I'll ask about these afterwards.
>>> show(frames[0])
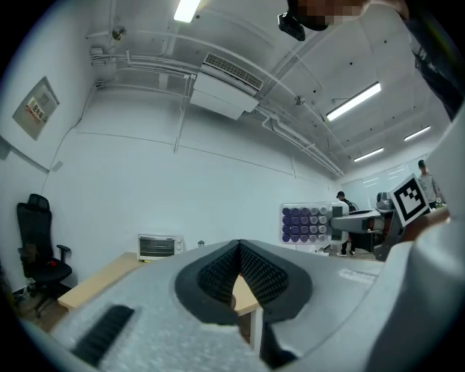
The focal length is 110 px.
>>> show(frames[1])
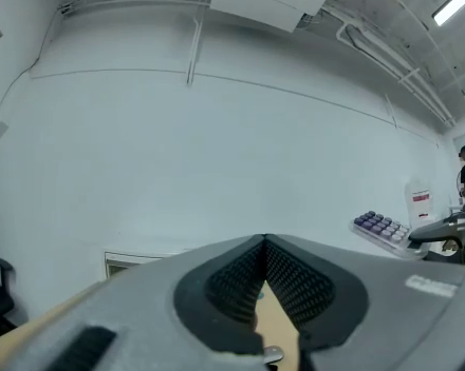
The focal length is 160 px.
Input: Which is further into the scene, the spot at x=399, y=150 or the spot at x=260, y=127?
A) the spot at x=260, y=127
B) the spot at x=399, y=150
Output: B) the spot at x=399, y=150
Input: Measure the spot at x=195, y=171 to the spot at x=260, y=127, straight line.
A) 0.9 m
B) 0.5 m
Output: B) 0.5 m
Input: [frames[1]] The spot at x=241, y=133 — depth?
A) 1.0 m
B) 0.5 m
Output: A) 1.0 m
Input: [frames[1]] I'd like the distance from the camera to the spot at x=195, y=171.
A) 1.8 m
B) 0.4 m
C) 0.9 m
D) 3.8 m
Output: C) 0.9 m
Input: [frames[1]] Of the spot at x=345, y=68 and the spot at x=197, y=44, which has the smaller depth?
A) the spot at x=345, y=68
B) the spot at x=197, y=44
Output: B) the spot at x=197, y=44
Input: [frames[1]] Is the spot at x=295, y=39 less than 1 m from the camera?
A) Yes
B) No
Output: B) No
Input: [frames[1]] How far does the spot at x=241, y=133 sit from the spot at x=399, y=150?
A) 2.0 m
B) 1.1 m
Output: A) 2.0 m
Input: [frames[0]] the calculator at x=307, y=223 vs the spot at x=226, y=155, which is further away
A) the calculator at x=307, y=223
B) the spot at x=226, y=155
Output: B) the spot at x=226, y=155
